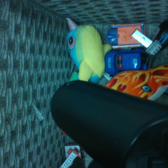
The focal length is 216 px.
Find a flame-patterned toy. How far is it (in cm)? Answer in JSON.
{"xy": [141, 83], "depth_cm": 46.3}
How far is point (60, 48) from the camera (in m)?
0.532
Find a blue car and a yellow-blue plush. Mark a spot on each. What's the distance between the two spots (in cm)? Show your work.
Blue car: pixel (125, 62), depth ≈ 50.8 cm
Yellow-blue plush: pixel (88, 53), depth ≈ 51.8 cm
Difference in the image plane ≈ 8.8 cm
Depth difference = 51.8 - 50.8 = 1.0 cm
Straight-line distance = √(difference in the image plane² + depth difference²) = √(8.8² + 1.0²) = 8.9 cm
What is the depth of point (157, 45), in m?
0.467
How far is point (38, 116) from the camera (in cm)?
44.1
